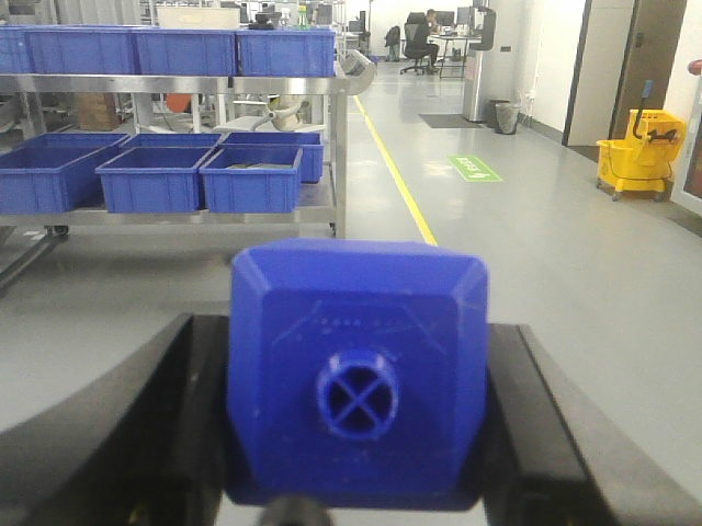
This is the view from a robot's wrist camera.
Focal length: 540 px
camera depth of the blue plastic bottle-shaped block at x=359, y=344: 9cm
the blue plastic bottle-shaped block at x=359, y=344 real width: 4cm
